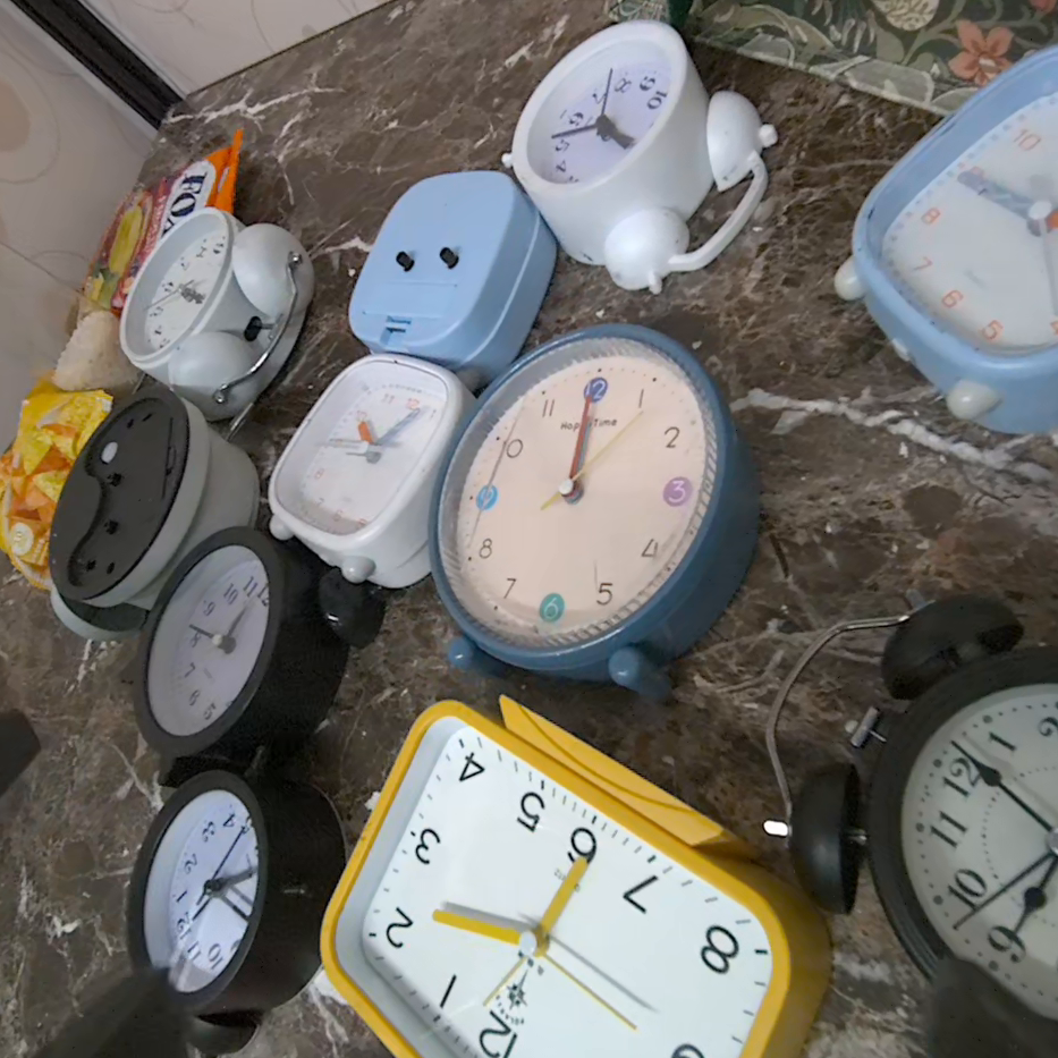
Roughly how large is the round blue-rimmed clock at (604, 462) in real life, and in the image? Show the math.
Physical size: about 12.2 cm
Edges: (570, 678), (626, 326)
Size in the image = sqrt((626 - 570)^2 + (678 - 326)^2) = 356 px
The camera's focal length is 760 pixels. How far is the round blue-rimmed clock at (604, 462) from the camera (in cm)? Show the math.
Depth = focal length * physical size / size in the image = 760 * 12.2 / 356 = 26.0 cm
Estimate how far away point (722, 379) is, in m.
0.299
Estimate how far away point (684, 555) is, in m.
0.247
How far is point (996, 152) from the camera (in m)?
0.234
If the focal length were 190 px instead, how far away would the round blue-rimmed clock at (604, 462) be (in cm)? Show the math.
Depth = focal length * physical size / size in the image = 190 * 12.2 / 356 = 6.5 cm
